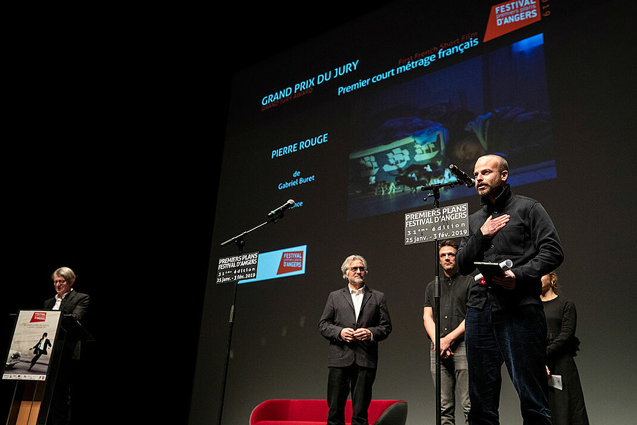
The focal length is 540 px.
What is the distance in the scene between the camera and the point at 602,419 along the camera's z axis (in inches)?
135

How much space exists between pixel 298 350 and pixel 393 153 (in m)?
2.01

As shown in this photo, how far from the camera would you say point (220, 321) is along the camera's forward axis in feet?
19.3

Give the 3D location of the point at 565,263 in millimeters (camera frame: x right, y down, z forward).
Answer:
(1731, 358, 3804)

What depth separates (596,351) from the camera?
3554mm

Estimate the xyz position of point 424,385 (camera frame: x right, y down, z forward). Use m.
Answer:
(0.82, 1.34, 4.22)

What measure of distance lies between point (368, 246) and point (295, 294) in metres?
0.92

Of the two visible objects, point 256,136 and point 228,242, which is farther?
point 256,136

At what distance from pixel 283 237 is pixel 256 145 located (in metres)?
1.23

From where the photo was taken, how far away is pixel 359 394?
3.29 metres

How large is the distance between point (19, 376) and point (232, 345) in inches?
99.1

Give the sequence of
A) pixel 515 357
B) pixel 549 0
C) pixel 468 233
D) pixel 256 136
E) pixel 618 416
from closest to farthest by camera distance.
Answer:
pixel 515 357 → pixel 468 233 → pixel 618 416 → pixel 549 0 → pixel 256 136

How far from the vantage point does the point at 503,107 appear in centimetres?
429

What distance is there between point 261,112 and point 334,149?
1.32 metres

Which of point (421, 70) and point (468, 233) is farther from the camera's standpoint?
point (421, 70)

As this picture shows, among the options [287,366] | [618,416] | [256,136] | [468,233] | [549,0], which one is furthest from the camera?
[256,136]

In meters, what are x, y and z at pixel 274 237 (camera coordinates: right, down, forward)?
(-0.46, 0.25, 5.61)

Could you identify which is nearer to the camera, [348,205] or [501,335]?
[501,335]

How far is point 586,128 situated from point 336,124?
93.0 inches

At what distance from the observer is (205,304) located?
19.9 feet

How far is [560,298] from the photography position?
339 cm

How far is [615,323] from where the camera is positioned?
3.51m

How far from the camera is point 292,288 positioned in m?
5.29
